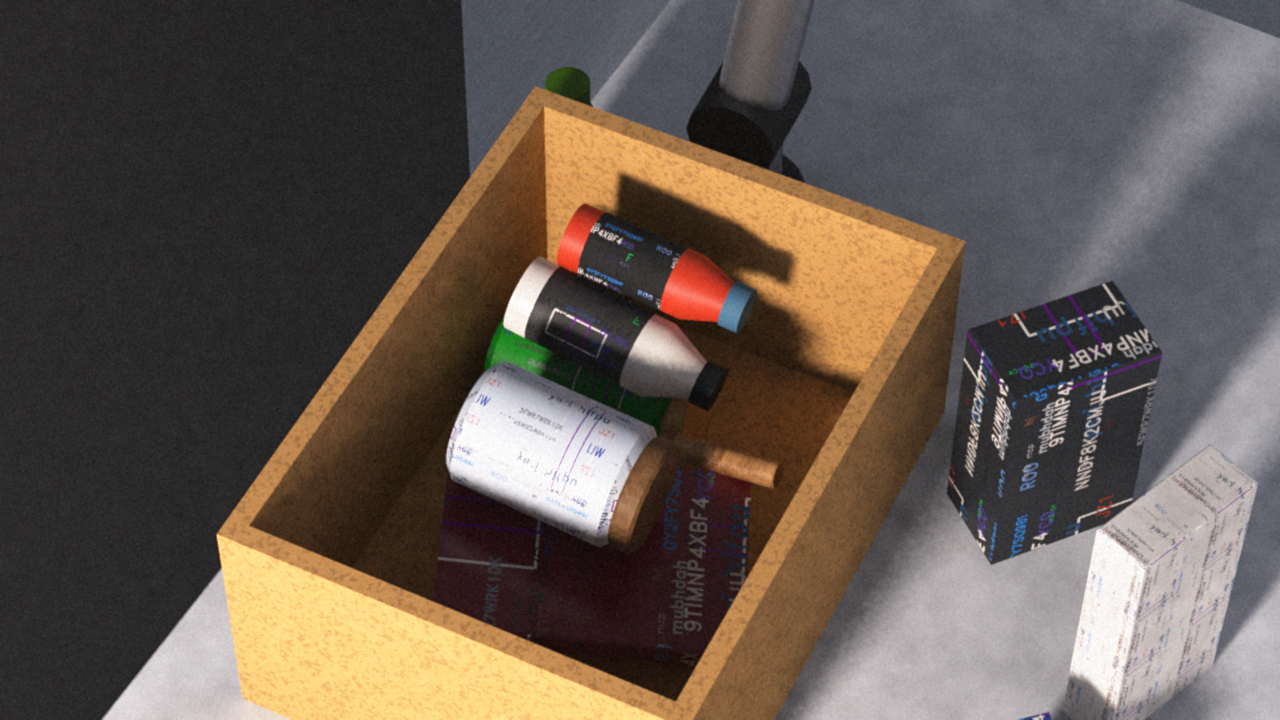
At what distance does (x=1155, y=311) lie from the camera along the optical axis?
2.222m

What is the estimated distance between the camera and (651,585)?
2.003 metres

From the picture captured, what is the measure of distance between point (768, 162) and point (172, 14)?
501mm

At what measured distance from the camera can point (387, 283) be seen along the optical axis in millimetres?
2957

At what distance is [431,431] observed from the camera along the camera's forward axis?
6.974ft

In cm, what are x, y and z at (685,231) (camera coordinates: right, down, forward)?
(3.0, -8.3, 213.1)

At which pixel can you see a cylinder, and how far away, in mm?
[729, 461], 2042 mm

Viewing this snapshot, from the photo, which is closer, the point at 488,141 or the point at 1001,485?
the point at 1001,485

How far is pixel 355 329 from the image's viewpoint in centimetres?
293.2

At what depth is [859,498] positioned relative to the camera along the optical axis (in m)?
2.013

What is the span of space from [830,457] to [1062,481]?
0.639ft

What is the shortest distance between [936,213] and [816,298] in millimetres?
193

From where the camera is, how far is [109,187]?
241.8cm

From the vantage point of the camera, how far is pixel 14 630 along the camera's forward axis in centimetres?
256.1

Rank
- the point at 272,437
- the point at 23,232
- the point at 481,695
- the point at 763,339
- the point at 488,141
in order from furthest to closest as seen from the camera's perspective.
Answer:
the point at 488,141 > the point at 272,437 > the point at 23,232 > the point at 763,339 > the point at 481,695

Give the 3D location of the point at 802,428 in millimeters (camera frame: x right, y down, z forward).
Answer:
(107, 45, 2152)

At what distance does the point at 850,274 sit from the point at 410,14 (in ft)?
2.620

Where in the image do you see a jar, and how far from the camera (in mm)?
(562, 458), 1955 mm

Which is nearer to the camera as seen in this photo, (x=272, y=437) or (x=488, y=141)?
(x=272, y=437)
